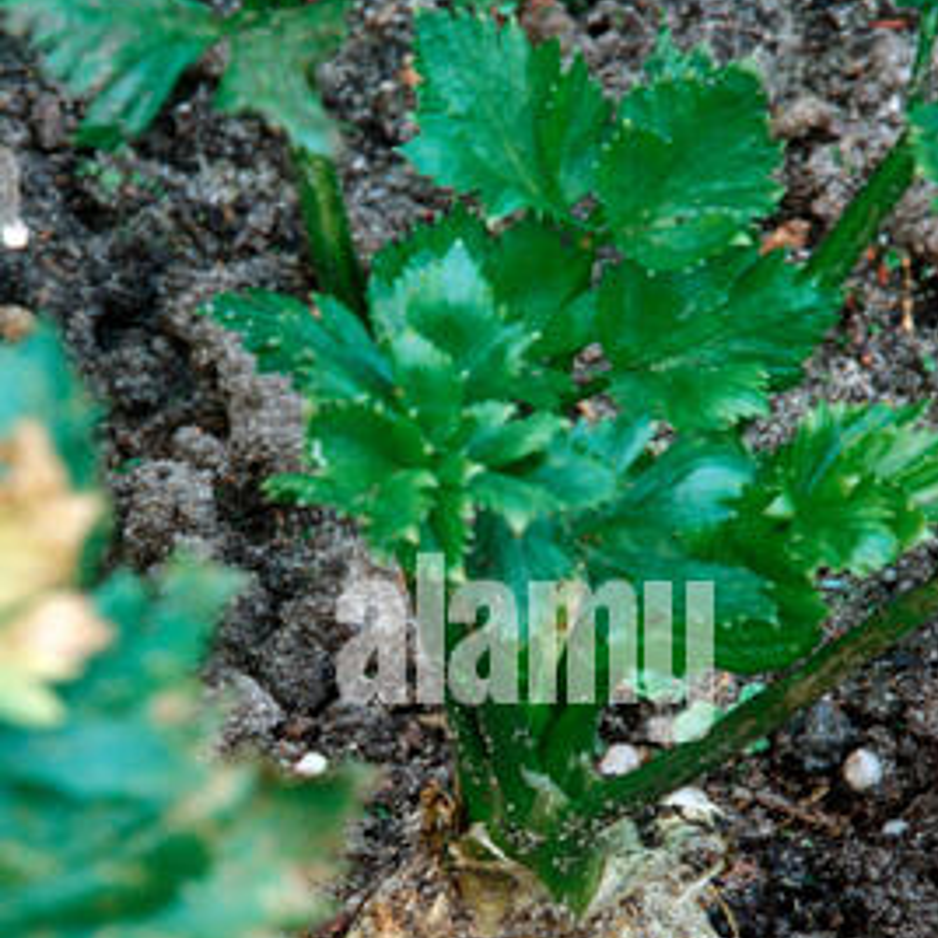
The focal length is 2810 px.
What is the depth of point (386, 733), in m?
0.822
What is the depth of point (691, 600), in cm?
61.6
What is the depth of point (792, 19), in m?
0.932
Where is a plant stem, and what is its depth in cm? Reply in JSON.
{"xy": [887, 190], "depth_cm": 63.3}
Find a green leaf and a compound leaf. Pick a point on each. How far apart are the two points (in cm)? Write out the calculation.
Green leaf: pixel (414, 400), depth: about 56.4 cm
Compound leaf: pixel (866, 488), depth: about 61.1 cm
Offset in the image plane: about 9.7 cm
Depth offset = 61.1 - 56.4 = 4.7 cm
Distance = sqrt(offset in the image plane^2 + depth offset^2) = sqrt(9.7^2 + 4.7^2) = 10.8 cm
